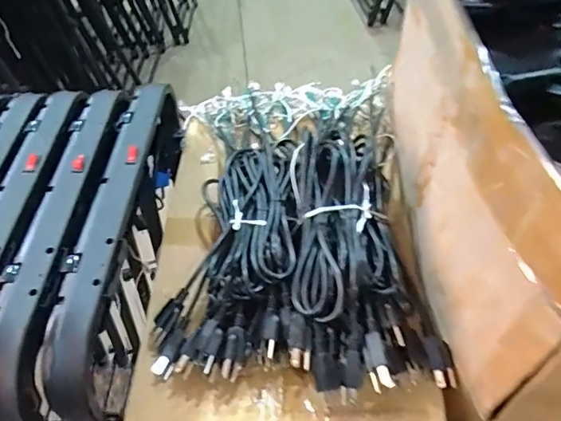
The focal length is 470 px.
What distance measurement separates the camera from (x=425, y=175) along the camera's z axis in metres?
0.550

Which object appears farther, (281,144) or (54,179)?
(281,144)

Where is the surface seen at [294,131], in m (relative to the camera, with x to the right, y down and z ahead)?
(0.022, -0.126, 0.750)

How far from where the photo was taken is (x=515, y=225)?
346 mm

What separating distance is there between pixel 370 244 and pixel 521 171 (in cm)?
21.7

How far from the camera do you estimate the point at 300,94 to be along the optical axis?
82.5 centimetres

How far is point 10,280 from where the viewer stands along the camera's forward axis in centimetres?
48.0

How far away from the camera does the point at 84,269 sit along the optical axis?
474 millimetres

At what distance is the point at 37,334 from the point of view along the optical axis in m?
0.483

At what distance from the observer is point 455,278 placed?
1.549 feet

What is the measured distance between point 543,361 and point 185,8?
269.7cm

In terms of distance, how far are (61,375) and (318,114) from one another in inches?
20.44

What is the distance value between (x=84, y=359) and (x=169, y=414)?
0.365ft

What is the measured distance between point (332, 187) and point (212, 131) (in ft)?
1.016

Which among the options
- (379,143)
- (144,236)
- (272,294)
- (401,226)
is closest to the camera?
(272,294)

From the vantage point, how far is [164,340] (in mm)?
542

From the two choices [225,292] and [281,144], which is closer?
[225,292]

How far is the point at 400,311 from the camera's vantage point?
1.628 feet

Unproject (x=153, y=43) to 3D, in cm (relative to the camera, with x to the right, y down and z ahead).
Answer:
(-64.4, -84.6, 237.6)

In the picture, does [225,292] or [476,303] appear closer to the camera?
[476,303]

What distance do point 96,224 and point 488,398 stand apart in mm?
424

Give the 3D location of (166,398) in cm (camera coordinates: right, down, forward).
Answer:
(-12.6, 20.6, 51.5)

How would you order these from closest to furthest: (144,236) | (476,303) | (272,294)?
1. (476,303)
2. (272,294)
3. (144,236)
